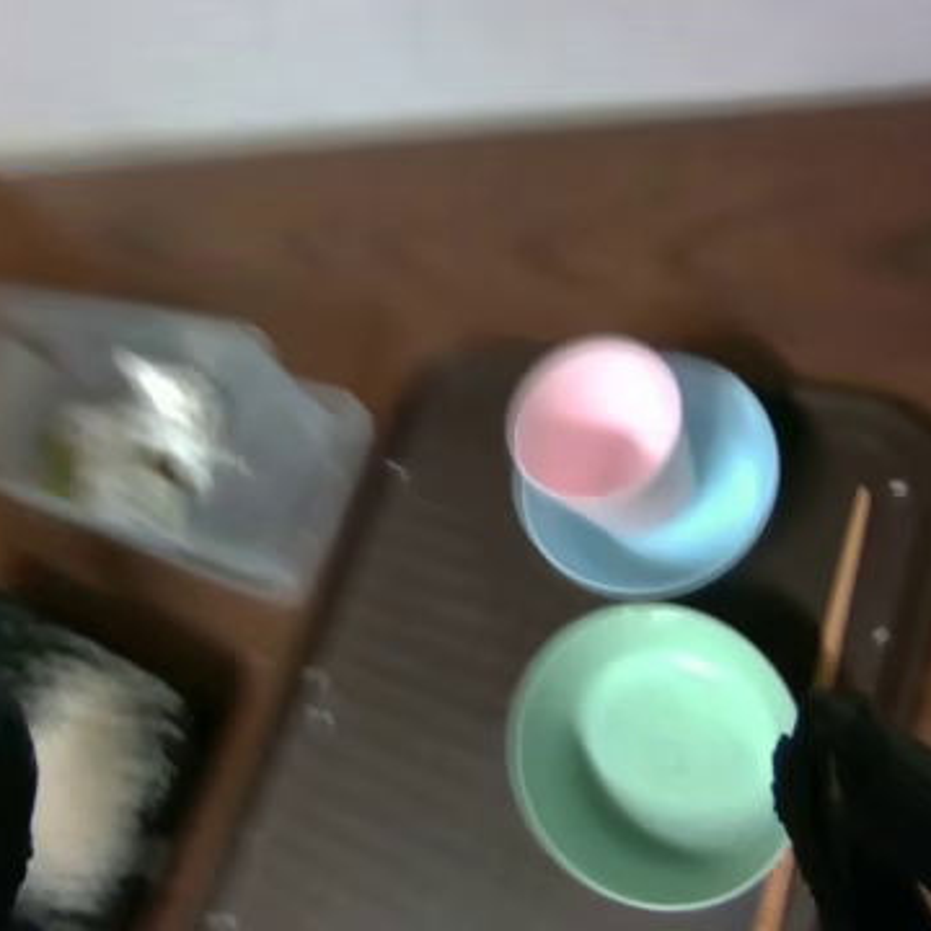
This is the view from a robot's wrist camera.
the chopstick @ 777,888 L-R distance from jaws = 15.7 centimetres right
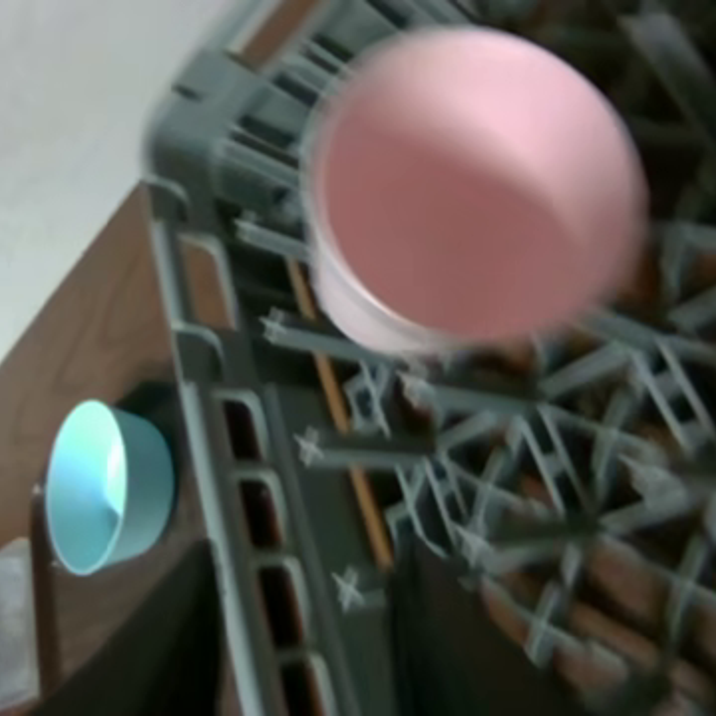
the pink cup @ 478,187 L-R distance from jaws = 4.6 centimetres right
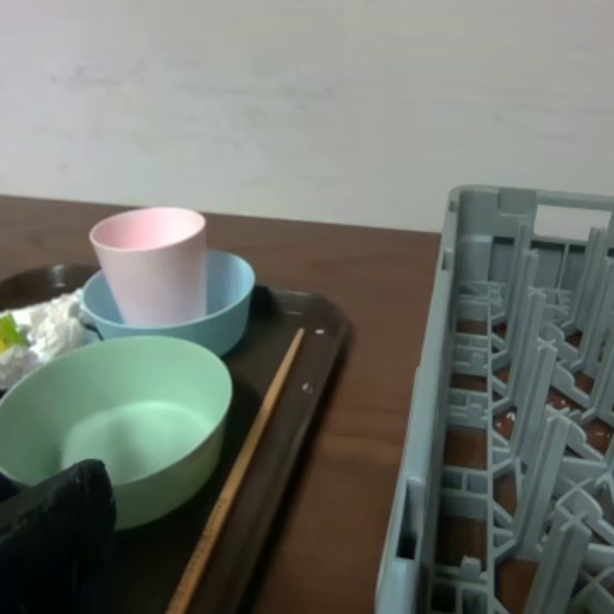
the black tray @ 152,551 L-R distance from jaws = 10.6 centimetres left
